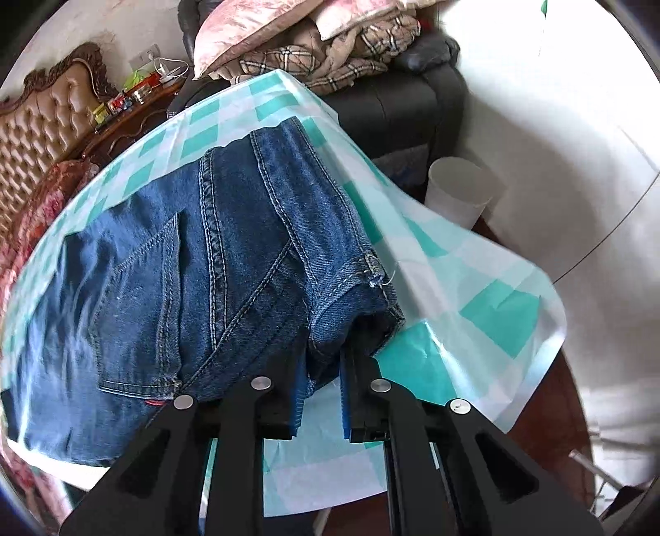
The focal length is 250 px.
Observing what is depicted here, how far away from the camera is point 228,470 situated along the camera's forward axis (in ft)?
0.14

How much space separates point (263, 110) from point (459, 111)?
713mm

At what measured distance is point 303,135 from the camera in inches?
6.73

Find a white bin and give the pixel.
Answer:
(462, 194)

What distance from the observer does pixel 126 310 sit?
15.5cm

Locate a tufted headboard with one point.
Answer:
(45, 132)

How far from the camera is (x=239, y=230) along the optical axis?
0.15 meters

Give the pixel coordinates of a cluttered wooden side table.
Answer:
[134,110]

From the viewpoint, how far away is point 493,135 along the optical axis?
628 millimetres

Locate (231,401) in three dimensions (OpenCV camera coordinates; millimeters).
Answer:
(-31, 39, 66)

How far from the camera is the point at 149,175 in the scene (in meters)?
0.27

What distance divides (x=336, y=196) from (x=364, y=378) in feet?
0.34

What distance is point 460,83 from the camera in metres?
0.59

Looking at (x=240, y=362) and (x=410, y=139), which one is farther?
(x=410, y=139)

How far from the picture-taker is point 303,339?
0.11 meters

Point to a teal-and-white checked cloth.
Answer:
(462,289)

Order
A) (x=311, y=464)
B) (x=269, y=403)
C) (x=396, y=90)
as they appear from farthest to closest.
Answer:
(x=396, y=90) > (x=311, y=464) > (x=269, y=403)

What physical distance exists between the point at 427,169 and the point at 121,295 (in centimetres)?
93.4

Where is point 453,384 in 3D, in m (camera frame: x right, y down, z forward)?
(0.069, 0.063, 0.122)

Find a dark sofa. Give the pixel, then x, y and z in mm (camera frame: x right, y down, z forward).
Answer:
(404,107), at (206, -473, 591)

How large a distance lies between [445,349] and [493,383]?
0.135 ft

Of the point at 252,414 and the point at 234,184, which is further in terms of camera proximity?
the point at 234,184
